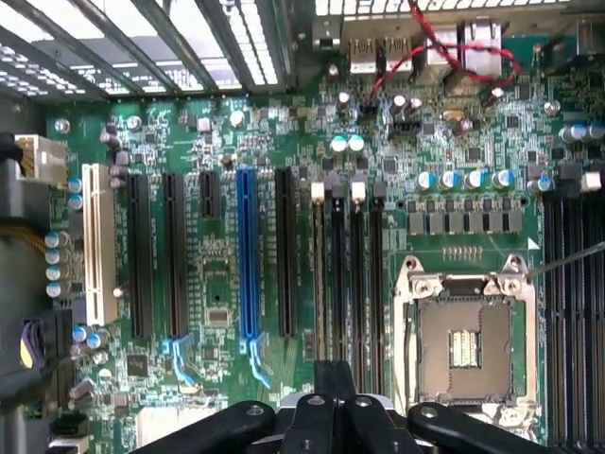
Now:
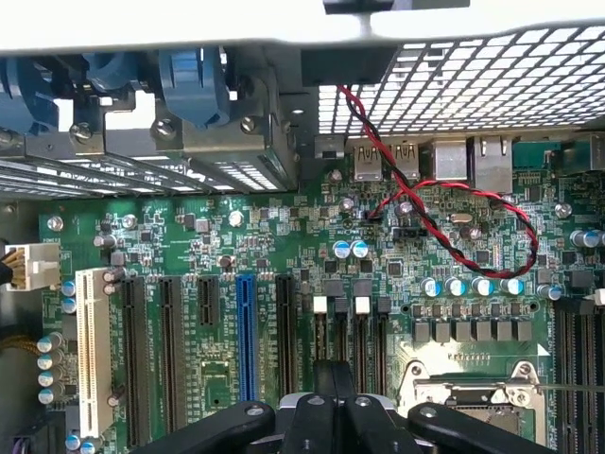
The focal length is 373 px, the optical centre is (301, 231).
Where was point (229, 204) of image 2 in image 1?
[230, 106]
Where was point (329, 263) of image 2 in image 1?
[326, 161]
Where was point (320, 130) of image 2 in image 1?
[317, 12]
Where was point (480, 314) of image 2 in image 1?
[472, 209]
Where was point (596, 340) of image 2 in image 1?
[583, 231]
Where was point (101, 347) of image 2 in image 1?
[106, 240]
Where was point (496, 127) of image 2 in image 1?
[485, 5]
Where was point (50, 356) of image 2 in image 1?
[57, 251]
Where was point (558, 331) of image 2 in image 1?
[547, 223]
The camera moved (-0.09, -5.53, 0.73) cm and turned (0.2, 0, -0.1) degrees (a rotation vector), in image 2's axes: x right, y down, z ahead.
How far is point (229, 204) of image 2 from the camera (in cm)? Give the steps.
In image 1: (230, 106)
Lens distortion: small
With the camera's turn undone = (230, 106) rotated by (-0.2, 0, 0.1) degrees = (230, 107)
Disparity in y = 107 − 204 = -97 px
Pixels from centre = 107 − 231 = -124 px
Depth = (focal length × move down − pixels from centre × move ahead) ÷ disparity = (373 × (-5.53) − (-124) × 0.73) ÷ (-97) = (-2062.69 − (-90.52)) ÷ (-97) = -1972.17 ÷ (-97) = 20.3 cm
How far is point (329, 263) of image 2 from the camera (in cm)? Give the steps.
In image 1: (326, 161)
Lens distortion: small
With the camera's turn undone = (326, 161) rotated by (-0.2, 0, 0.1) degrees = (326, 162)
Disparity in y = 162 − 263 = -101 px
Pixels from centre = 162 − 231 = -69 px
Depth = (focal length × move down − pixels from centre × move ahead) ÷ disparity = (373 × (-5.53) − (-69) × 0.73) ÷ (-101) = (-2062.69 − (-50.37)) ÷ (-101) = -2012.32 ÷ (-101) = 19.9 cm
